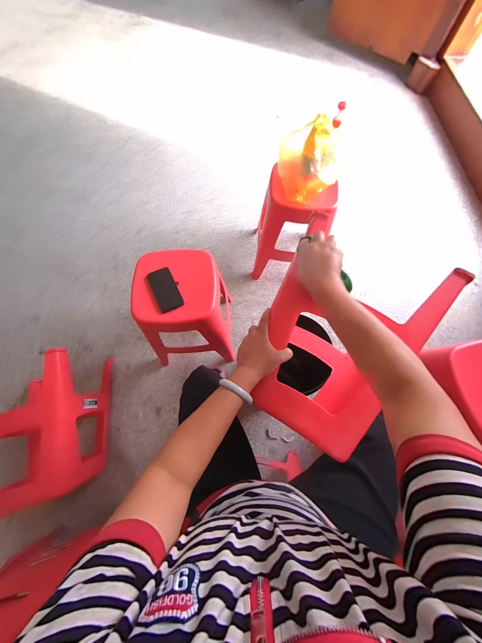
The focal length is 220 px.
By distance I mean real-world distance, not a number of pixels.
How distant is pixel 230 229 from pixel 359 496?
1377 millimetres

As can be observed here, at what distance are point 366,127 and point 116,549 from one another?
2.863 m

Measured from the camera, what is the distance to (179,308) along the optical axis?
0.731 metres

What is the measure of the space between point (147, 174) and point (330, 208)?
131.3cm

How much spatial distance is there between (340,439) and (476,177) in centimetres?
215.1

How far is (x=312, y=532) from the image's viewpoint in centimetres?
25.4

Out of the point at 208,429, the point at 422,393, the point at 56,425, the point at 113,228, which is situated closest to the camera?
the point at 422,393

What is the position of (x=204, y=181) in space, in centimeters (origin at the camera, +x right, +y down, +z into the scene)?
(-25.3, -97.3, 156.5)

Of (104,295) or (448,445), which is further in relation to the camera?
(104,295)

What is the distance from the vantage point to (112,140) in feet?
5.394

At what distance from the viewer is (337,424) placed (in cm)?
44.1

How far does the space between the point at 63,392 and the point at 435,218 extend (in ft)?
8.111

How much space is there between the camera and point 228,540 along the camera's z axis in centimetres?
23.9

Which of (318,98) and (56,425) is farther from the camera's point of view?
(318,98)

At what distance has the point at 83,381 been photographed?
1119mm

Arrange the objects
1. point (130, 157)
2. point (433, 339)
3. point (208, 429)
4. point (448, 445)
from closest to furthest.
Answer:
point (448, 445)
point (208, 429)
point (433, 339)
point (130, 157)

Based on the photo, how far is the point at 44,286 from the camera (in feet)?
4.183

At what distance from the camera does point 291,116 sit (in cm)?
176.5

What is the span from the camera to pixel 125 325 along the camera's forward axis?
1.198 metres

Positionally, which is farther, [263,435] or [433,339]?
[433,339]

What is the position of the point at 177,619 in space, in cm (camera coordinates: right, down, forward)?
(-4.9, 22.9, 17.2)

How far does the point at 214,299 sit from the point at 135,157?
1.510 m

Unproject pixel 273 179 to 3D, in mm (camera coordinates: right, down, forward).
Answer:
(130, -571, 904)
